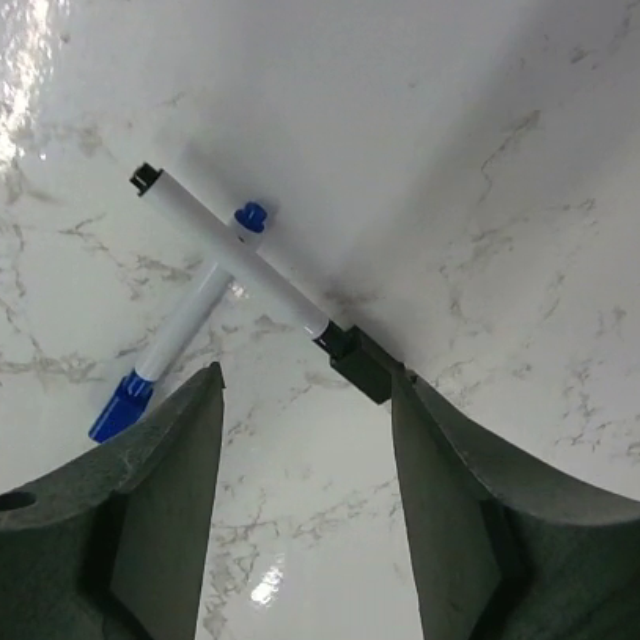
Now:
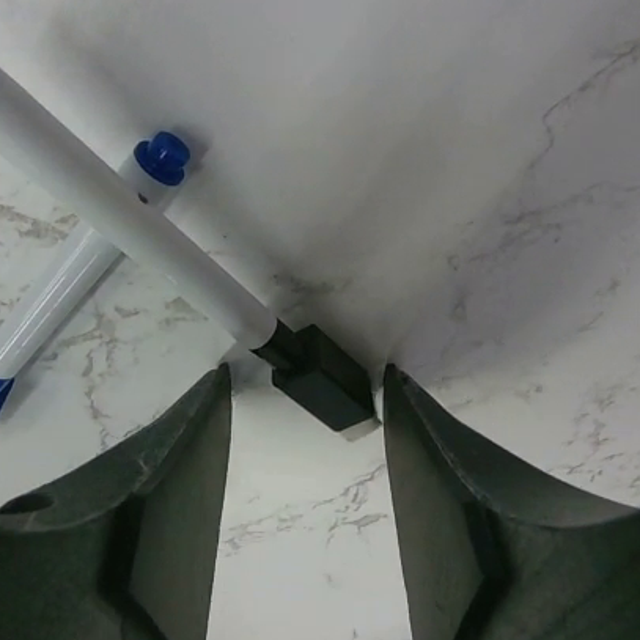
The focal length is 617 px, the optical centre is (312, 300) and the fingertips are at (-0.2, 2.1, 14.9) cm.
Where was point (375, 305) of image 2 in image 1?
[396, 309]
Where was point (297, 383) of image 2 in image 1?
[346, 363]
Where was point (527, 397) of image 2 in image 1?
[521, 375]
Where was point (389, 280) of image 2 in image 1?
[402, 289]
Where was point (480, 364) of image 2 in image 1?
[480, 350]
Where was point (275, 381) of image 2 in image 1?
[333, 368]
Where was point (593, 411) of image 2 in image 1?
[576, 384]
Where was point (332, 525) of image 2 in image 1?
[392, 510]
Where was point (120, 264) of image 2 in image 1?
[225, 295]
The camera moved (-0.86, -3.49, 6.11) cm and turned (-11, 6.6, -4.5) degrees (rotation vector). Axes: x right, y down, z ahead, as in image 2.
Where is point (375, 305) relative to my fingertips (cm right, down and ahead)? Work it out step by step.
In image 1: (396, 309)
Lens distortion: small
With the camera's turn undone = (396, 309) rotated by (11, -6.6, 4.5) degrees = (329, 194)
Shift in y = 194 - 305 = -111 px
Pixels from centre = 194 - 300 = -106 px
Depth = (focal length · move down - pixels from centre · move ahead) / shift = (617 · (-3.49) - (-106) · 6.11) / (-111) = (-2153.33 - (-647.66)) / (-111) = -1505.67 / (-111) = 13.6 cm
Right of the camera = (x - centre x) · depth / focal length = (375 - 312) · 13.6 / 617 = 1.4 cm
Down from the camera = (y - centre y) · depth / focal length = (305 - 300) · 13.6 / 617 = 0.1 cm
From the fingertips = (right, down, depth) - fingertips = (1.4, 0.1, 13.6) - (-0.2, 2.1, 14.9) = (1.6, -2.0, -1.3) cm
Would the fingertips close on that exact spot? no
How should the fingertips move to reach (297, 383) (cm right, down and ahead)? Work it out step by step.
In image 1: (346, 363)
Lens distortion: small
With the camera's turn undone = (346, 363) rotated by (11, -6.6, 4.5) degrees = (274, 244)
Shift in y = 244 - 383 = -139 px
Pixels from centre = 244 - 300 = -56 px
Depth = (focal length · move down - pixels from centre · move ahead) / shift = (617 · (-3.49) - (-56) · 6.11) / (-139) = (-2153.33 - (-342.16)) / (-139) = -1811.17 / (-139) = 13.0 cm
Right of the camera = (x - centre x) · depth / focal length = (297 - 312) · 13.0 / 617 = -0.3 cm
Down from the camera = (y - centre y) · depth / focal length = (383 - 300) · 13.0 / 617 = 1.7 cm
From the fingertips = (right, down, depth) - fingertips = (-0.3, 1.7, 13.0) - (-0.2, 2.1, 14.9) = (-0.1, -0.4, -1.9) cm
Would the fingertips close on that exact spot? maybe
